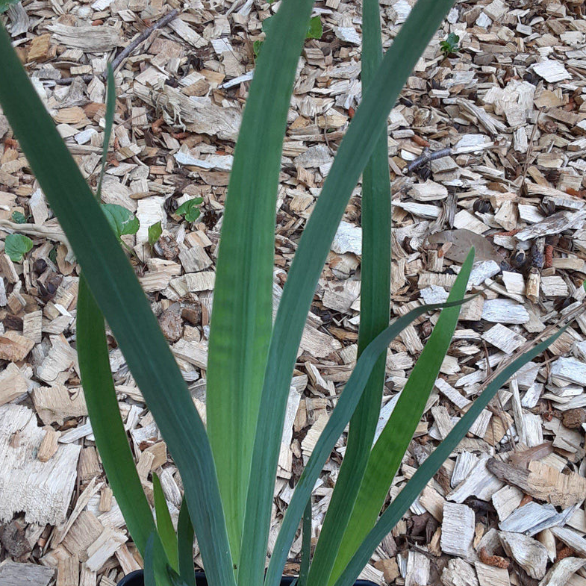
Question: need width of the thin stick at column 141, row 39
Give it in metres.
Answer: roughly 0.005 metres

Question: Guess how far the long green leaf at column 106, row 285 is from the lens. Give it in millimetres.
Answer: roughly 347 millimetres

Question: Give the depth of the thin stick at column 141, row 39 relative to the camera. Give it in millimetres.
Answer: roughly 764 millimetres

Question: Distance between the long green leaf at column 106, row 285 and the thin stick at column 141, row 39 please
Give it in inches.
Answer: roughly 18.0 inches

